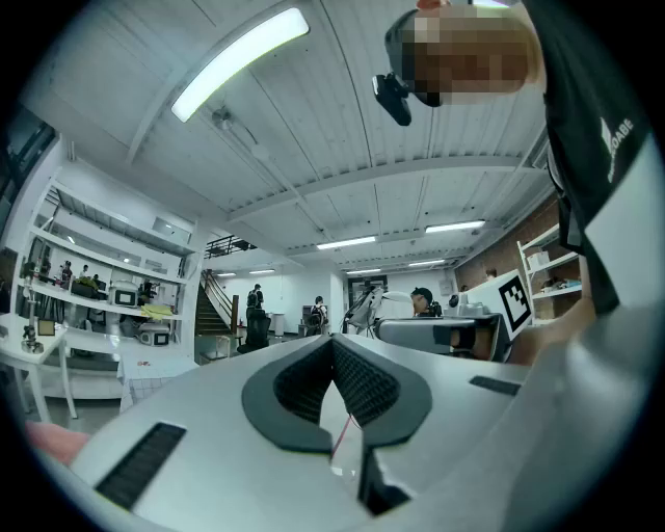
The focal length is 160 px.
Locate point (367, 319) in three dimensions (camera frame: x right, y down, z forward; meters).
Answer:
(0.349, 0.548, 1.386)

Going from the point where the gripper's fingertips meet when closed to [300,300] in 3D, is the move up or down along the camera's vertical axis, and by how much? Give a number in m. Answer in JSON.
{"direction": "down", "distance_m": 1.212}

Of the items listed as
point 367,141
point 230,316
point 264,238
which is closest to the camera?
point 367,141

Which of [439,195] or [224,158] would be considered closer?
[224,158]

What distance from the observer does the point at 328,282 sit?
15.507 feet

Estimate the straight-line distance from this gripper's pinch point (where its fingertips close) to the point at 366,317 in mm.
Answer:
1411

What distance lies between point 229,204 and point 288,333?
13.356 ft

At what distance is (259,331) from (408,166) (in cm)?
366.9

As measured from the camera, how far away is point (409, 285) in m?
4.998

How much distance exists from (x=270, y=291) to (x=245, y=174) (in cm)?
407.5

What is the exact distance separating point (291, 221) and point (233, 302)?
346.0cm

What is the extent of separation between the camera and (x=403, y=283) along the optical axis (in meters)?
5.072

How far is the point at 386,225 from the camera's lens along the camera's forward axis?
3.261m

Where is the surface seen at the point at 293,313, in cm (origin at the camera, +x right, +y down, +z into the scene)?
(-115.4, 167.5, 477.8)

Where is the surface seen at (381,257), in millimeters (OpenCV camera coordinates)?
(1691, -119, 4940)

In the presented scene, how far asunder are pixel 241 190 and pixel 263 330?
257.8 centimetres

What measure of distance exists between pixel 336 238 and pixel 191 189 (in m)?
3.094

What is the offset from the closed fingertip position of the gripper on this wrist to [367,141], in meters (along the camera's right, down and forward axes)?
(0.408, -1.375, 1.358)

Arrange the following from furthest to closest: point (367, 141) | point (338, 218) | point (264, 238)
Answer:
point (264, 238), point (338, 218), point (367, 141)

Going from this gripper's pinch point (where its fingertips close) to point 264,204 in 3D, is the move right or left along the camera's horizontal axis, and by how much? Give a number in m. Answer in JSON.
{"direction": "left", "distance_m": 1.027}

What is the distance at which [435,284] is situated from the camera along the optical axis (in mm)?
4737

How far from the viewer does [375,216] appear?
9.526 ft

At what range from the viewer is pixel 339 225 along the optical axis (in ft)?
10.617

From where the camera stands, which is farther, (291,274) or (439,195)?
(291,274)

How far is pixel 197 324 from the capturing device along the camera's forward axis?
346.4cm

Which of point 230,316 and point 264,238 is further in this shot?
point 230,316

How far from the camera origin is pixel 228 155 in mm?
1476
